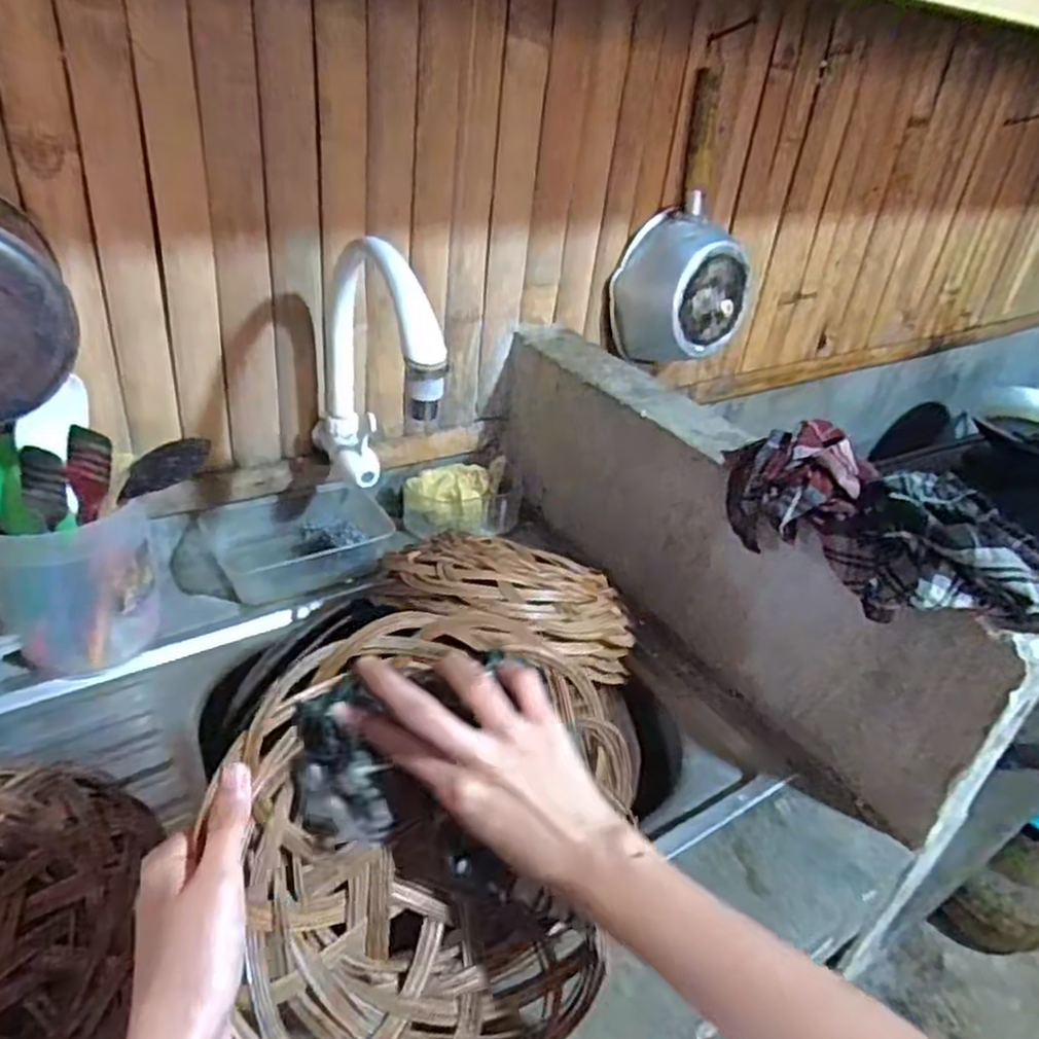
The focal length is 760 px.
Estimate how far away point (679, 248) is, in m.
0.839
